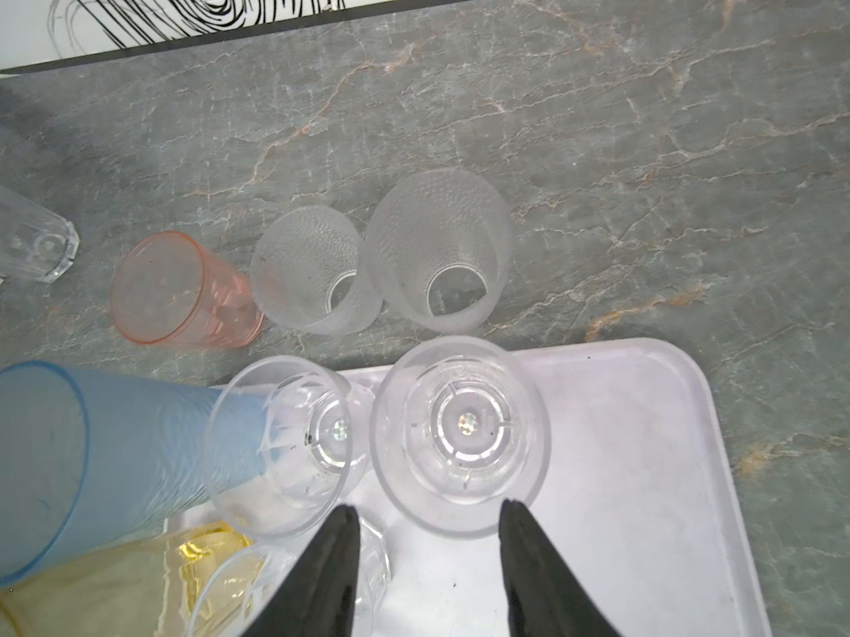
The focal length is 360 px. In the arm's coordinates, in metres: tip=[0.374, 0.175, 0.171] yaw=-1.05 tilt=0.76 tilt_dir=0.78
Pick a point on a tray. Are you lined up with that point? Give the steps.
Tray: pixel (635, 507)
Spot straight below the gripper: (477, 456)
Error right in the image ≈ 0.095 m
Error up in the image ≈ -0.027 m
Image right, in the arm's axes = (cos(yaw), sin(yaw)) = (cos(-1.05), sin(-1.05)) = (0.498, -0.867)
Image up, in the arm's axes = (-sin(yaw), cos(yaw)) = (0.867, 0.498)
Move = error right · image right + error up · image up = 0.095 · (0.498, -0.867) + (-0.027) · (0.867, 0.498) = (0.024, -0.096) m
New position = tip + move = (0.374, 0.175) + (0.024, -0.096) = (0.398, 0.079) m
Length of the move = √(0.024² + (-0.096)²) = 0.099 m
Lined up (within 0.02 m)? 0.099 ≥ 0.02, so no
